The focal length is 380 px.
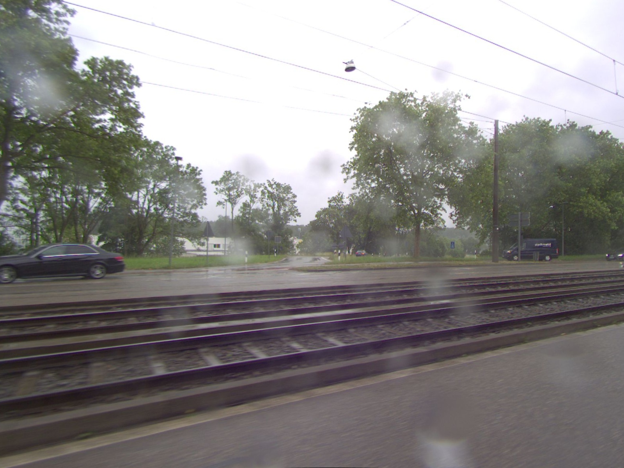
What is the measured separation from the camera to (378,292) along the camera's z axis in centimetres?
1115

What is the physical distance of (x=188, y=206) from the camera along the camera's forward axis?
4898cm

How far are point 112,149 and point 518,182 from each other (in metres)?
42.3

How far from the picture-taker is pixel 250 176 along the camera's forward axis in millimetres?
69126

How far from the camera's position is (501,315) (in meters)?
7.88

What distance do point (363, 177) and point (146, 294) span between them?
1000 inches

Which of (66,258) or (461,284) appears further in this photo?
(66,258)

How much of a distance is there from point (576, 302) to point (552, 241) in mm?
36233

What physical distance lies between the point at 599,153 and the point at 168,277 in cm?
5771

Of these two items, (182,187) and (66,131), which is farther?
(182,187)

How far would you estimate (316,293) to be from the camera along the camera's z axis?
10.3m

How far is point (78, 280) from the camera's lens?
13.9 meters

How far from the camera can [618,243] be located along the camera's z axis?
188 feet

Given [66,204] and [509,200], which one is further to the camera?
[66,204]

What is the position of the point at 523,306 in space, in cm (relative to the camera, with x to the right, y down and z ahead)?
(512, 168, 902)

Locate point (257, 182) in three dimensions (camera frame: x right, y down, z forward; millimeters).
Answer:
(-9427, -8657, 67903)

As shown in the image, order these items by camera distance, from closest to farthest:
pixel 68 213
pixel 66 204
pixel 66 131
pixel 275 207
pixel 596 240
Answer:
pixel 66 131
pixel 68 213
pixel 66 204
pixel 596 240
pixel 275 207

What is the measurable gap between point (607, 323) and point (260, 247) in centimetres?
6220

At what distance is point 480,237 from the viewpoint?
5288 centimetres

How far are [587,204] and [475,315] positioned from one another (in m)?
44.1

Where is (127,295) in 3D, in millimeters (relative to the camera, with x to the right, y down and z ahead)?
(-4174, 1356, 8993)

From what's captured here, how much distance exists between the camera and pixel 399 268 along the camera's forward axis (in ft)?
66.8

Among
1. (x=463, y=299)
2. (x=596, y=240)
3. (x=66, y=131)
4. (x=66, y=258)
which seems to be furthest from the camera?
(x=596, y=240)
